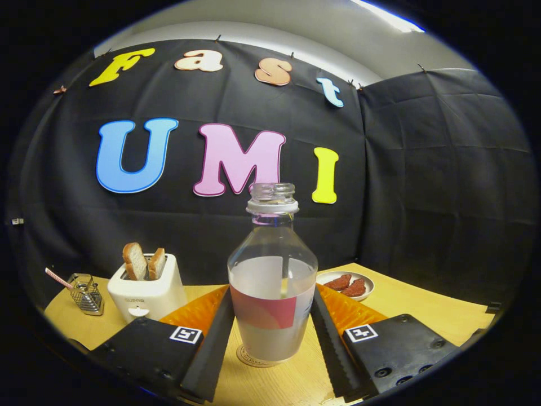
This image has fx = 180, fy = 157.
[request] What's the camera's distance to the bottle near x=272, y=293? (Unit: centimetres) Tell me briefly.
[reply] Somewhere near 9.4 centimetres.
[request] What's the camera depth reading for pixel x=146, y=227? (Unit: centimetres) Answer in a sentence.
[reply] I'd say 50.1 centimetres.
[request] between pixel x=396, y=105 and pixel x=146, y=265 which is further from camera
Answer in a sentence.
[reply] I'd go with pixel x=396, y=105.
